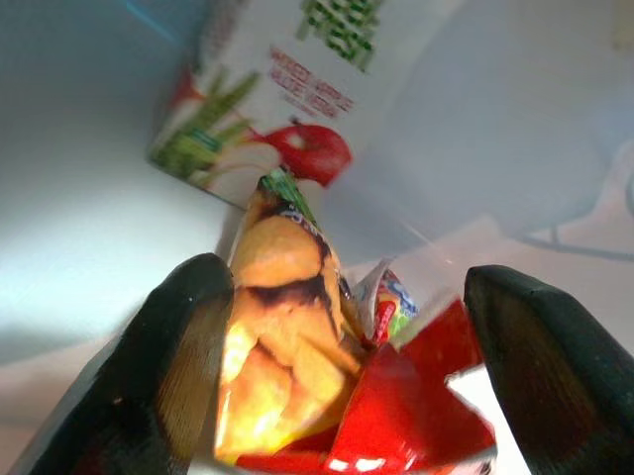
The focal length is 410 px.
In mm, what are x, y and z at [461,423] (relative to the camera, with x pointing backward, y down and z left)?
(-96, 44, -34)

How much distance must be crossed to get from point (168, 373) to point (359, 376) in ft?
0.170

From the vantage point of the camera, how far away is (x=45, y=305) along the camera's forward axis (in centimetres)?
10.8

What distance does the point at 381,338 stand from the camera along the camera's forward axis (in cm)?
12.1

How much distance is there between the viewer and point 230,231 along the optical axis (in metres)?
0.166

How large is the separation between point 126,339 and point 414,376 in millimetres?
69

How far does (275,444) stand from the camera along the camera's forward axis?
0.090 meters

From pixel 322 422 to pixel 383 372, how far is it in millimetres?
20

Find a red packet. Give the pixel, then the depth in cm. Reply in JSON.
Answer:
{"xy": [417, 406], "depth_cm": 9.7}

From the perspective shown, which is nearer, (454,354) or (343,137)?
(454,354)

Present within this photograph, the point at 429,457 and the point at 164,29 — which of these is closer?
the point at 429,457

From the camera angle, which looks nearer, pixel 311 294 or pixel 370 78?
pixel 311 294

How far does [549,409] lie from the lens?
0.223 ft

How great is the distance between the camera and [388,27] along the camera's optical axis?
0.140 m

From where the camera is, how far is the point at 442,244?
0.306 meters

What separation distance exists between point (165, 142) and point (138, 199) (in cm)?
2.3

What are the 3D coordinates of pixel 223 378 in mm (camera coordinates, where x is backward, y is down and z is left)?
(-92, 32, 22)

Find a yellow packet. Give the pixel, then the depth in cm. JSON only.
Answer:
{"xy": [277, 346], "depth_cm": 9.7}

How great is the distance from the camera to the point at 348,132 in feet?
0.522
